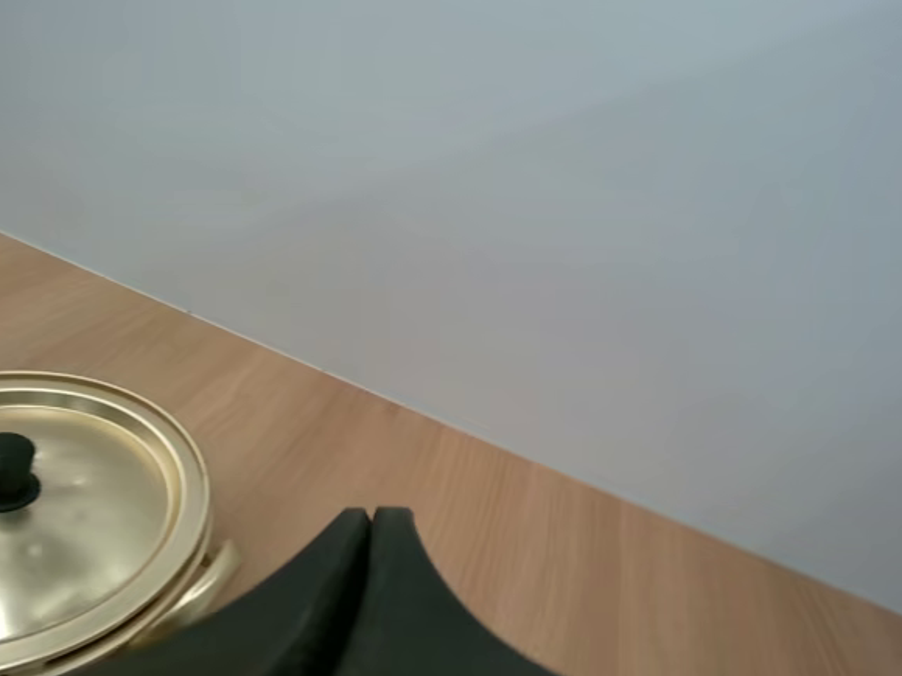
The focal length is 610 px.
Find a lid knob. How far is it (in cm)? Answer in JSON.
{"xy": [2, 487], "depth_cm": 25.1}
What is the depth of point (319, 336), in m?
0.53
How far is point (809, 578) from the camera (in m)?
0.50
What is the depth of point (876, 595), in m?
0.50
